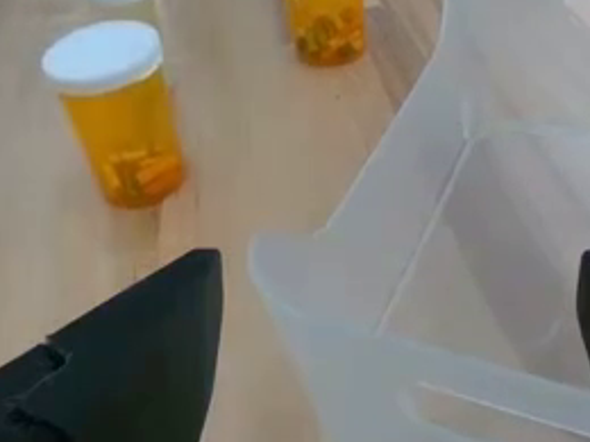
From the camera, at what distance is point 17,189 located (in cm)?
33.5

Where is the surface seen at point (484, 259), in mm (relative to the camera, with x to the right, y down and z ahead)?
(68, 13, 264)

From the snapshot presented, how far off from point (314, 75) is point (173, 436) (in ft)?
0.987

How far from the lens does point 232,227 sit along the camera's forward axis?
292 mm

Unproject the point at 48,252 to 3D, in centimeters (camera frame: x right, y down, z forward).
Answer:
(-9.6, 1.2, 30.0)

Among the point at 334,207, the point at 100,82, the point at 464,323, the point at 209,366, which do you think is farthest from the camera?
the point at 334,207

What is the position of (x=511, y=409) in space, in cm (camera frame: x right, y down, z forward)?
(4.2, 3.6, 14.6)

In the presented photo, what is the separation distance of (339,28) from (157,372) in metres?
0.309

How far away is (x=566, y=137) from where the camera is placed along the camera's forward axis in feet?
1.014

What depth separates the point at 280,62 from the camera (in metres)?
0.385

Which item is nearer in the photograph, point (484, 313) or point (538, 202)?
point (484, 313)

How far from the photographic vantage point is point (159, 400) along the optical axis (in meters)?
0.082

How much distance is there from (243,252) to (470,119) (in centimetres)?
11.4

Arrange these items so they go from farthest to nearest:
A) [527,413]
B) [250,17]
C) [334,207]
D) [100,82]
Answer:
[250,17] → [334,207] → [100,82] → [527,413]

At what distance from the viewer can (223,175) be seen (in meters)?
0.318

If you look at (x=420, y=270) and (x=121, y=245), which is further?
(x=121, y=245)

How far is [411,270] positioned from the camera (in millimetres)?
265

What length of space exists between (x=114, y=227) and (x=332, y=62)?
0.473 ft

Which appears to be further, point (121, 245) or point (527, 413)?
point (121, 245)

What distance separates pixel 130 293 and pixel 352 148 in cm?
24.0

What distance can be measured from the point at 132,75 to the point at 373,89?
0.128m

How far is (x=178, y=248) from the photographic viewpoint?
291 mm

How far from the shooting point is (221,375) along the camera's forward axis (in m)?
0.243
